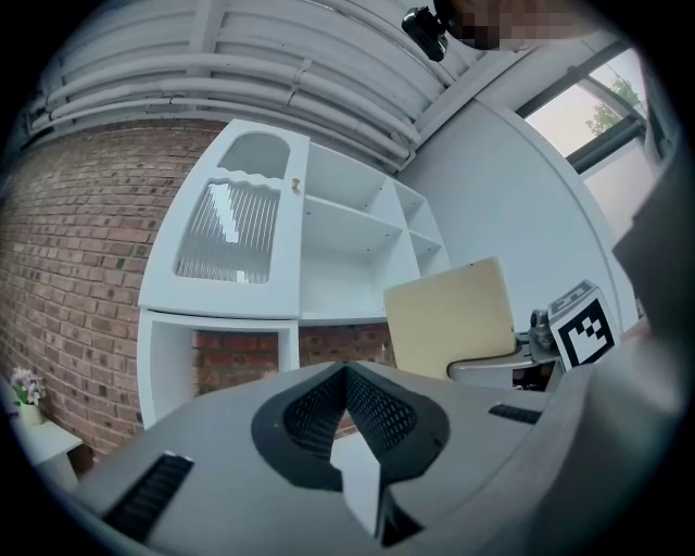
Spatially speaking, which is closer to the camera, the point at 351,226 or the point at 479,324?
the point at 479,324

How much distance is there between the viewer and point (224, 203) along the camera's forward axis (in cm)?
29.6

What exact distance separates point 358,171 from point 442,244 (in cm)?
53.8

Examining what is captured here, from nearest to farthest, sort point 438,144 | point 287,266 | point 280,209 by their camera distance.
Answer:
point 287,266
point 280,209
point 438,144

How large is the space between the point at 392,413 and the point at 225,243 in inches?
14.27

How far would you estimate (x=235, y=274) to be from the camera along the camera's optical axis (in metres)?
0.268

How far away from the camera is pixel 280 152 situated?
418 millimetres

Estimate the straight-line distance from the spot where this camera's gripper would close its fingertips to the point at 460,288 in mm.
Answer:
149

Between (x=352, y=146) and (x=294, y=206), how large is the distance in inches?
44.85

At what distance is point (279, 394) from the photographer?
6.4cm

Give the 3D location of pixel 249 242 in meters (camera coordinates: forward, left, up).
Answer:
(0.300, 0.201, 0.072)

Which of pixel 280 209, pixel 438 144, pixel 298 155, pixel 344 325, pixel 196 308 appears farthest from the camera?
pixel 438 144

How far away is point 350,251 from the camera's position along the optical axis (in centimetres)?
73.1

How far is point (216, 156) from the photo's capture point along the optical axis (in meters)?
0.303

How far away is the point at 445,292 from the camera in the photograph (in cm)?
18.6

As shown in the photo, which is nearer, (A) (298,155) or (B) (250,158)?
(B) (250,158)

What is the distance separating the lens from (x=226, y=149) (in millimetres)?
324

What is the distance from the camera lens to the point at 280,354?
41.2cm

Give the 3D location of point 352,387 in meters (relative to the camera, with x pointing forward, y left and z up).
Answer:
(0.093, -0.003, -0.069)

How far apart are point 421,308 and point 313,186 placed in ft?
2.409

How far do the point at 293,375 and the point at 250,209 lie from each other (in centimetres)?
36.9

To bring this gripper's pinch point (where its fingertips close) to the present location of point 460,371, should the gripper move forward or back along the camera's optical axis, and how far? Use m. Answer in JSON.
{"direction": "forward", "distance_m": 0.042}

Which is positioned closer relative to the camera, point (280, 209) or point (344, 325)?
point (280, 209)

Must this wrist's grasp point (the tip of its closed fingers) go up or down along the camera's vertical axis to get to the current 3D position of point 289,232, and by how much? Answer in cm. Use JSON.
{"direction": "up", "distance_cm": 15.3}

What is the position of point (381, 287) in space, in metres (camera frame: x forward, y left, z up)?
(0.692, -0.143, -0.039)

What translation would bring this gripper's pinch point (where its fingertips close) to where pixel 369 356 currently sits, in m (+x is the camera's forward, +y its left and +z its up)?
(0.604, -0.091, -0.311)

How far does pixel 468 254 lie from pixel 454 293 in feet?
3.085
